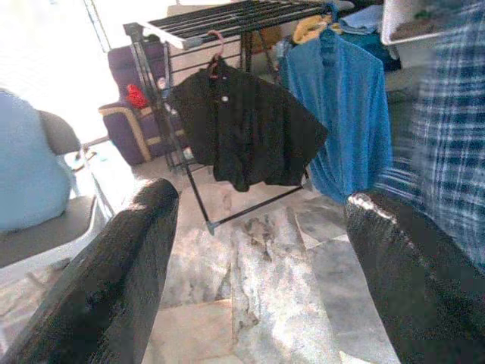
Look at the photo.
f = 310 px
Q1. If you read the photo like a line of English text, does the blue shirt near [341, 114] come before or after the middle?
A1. After.

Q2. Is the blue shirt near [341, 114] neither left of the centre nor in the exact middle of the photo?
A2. Yes.

